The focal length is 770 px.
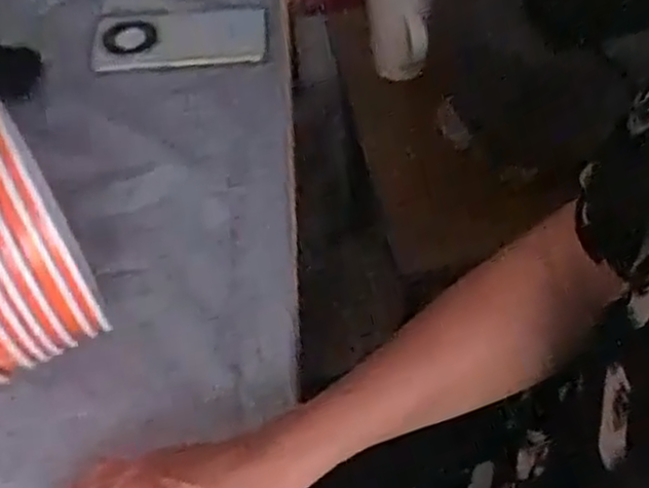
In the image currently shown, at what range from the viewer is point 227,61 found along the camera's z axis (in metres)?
0.72

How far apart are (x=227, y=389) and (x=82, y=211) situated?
19.4 centimetres

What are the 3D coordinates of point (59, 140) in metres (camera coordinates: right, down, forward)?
(-0.213, -0.083, 0.622)

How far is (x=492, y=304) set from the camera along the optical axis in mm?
462

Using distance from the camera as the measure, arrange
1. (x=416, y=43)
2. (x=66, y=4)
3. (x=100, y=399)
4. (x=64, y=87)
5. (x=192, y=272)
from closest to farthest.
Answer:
(x=100, y=399)
(x=192, y=272)
(x=64, y=87)
(x=66, y=4)
(x=416, y=43)

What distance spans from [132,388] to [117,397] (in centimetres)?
1.1

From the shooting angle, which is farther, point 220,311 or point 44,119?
point 44,119

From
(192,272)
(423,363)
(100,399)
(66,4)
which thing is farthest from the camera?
(66,4)

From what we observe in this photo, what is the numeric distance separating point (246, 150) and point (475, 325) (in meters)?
0.28

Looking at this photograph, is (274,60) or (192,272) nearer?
(192,272)

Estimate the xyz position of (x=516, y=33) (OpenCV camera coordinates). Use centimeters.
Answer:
(23.3, -25.6, 91.8)

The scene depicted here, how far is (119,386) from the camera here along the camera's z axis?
0.52 meters

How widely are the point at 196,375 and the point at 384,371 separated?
5.35 inches

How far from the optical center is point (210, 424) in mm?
495

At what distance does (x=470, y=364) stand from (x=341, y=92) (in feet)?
2.23

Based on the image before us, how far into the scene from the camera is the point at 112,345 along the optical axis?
0.54 m

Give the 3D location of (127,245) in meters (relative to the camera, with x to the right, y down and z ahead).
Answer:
(-0.150, 0.001, 0.590)

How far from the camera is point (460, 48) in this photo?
0.94 meters

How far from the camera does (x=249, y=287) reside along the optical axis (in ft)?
1.88

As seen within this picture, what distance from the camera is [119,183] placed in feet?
2.04

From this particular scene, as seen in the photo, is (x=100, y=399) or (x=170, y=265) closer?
(x=100, y=399)

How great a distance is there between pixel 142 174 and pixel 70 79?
128 mm

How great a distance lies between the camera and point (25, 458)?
49.0 cm
